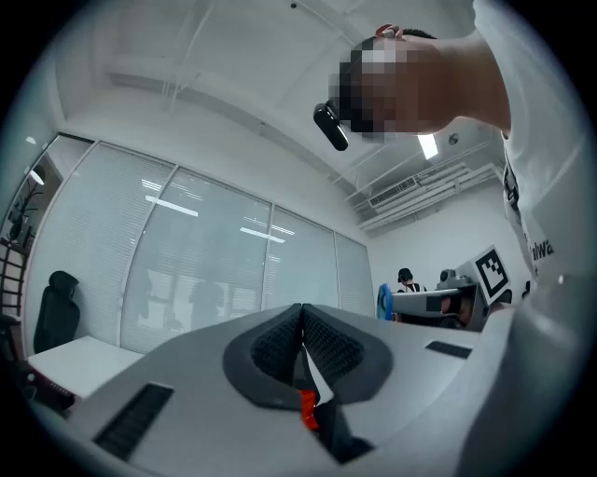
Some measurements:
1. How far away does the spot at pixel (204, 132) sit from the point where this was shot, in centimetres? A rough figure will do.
Approximately 123 centimetres.
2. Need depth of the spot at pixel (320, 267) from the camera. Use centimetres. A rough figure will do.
Approximately 167 centimetres.
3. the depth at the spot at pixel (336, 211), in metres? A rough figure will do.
The camera is 2.33 metres from the spot at pixel (336, 211).
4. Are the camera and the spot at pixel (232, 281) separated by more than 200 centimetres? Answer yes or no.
no
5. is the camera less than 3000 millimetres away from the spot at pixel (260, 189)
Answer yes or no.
yes
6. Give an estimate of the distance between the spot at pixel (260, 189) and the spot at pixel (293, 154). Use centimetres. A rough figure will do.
approx 110 centimetres
